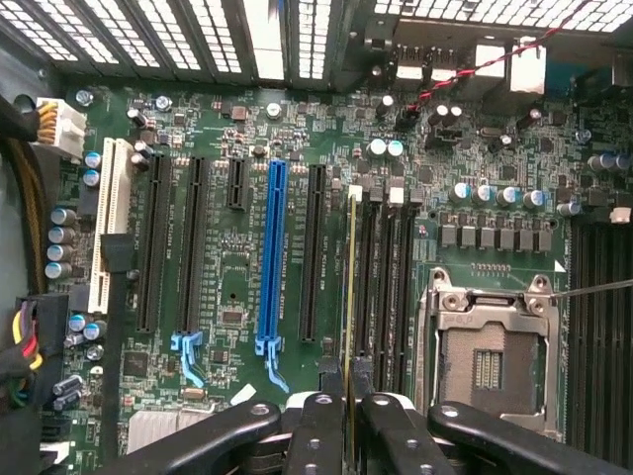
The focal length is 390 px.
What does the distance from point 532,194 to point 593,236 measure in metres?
0.041

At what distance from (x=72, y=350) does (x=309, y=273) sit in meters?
0.128

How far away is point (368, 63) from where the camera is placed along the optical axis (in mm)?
204

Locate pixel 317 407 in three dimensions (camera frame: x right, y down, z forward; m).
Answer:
(0.001, 0.045, 0.106)

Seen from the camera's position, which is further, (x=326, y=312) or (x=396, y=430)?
(x=326, y=312)

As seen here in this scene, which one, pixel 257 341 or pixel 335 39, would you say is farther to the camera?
pixel 257 341

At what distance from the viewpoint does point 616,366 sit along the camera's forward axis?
20.5 centimetres

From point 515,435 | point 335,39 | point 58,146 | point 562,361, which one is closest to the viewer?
point 515,435

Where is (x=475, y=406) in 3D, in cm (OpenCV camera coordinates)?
(8.3, 8.5, 20.0)

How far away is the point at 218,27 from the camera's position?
0.521 ft

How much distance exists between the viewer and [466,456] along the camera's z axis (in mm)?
96

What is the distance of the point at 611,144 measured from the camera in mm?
215

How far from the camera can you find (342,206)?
0.680 ft

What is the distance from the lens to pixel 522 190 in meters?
0.211

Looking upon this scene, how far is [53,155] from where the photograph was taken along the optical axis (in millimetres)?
198

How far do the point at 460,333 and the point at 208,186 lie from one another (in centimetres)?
15.2

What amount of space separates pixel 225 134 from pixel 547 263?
0.615 ft

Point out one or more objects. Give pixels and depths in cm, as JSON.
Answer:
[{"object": "motherboard", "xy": [238, 278], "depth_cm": 20.4}]
